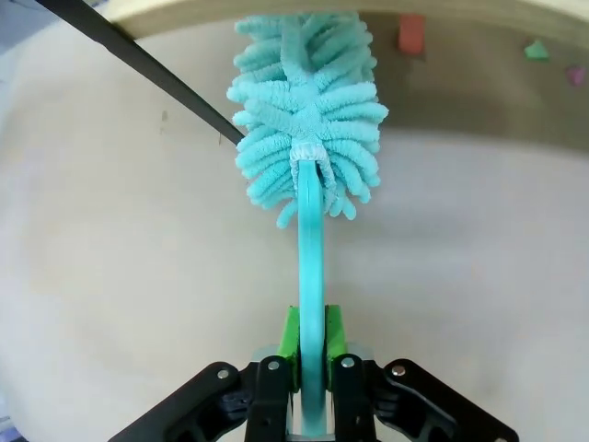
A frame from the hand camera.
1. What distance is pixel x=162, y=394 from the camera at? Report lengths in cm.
Approx. 24.9 cm.
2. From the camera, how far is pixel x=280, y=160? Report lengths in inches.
Approx. 4.9 in.
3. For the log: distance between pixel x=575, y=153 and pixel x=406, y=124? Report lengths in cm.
Approx. 14.5 cm.
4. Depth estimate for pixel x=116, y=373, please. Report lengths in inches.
Approx. 10.3 in.
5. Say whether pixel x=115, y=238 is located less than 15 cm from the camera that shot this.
No.
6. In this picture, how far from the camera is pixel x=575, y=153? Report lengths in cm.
Approx. 18.8 cm.
